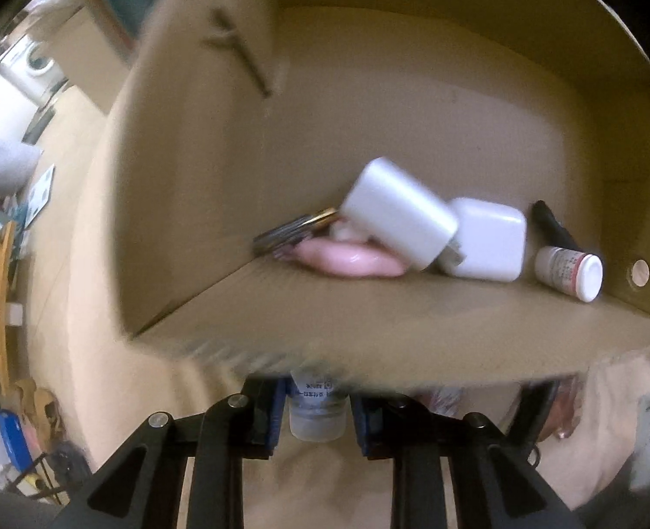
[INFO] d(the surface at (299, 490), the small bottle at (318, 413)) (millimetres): 57
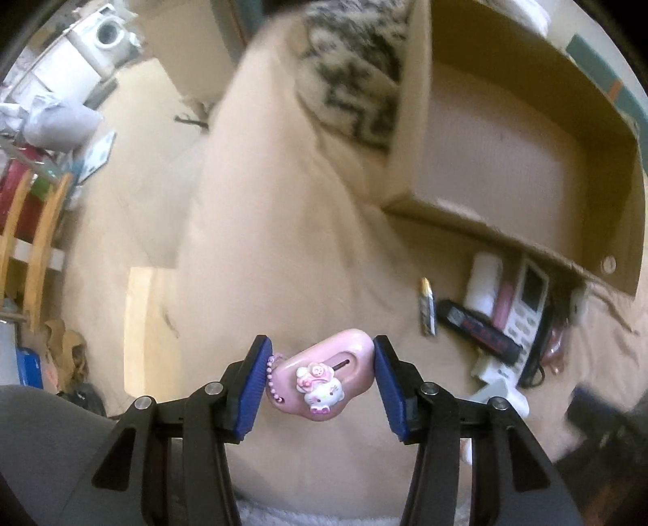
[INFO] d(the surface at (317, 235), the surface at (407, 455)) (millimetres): 204
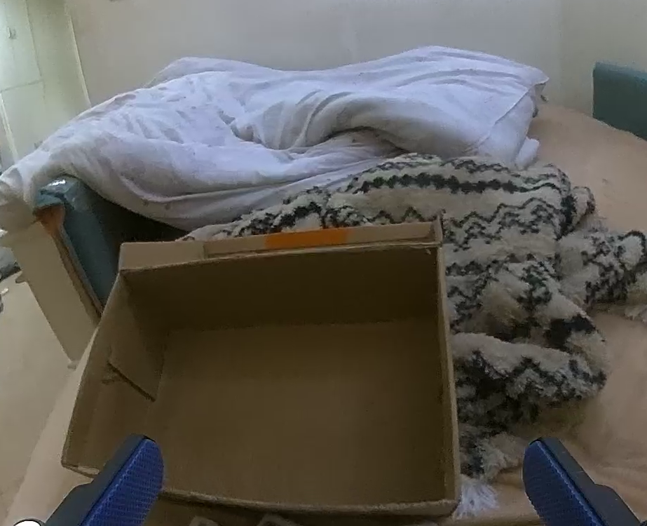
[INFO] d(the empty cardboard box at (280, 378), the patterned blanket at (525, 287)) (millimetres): 237
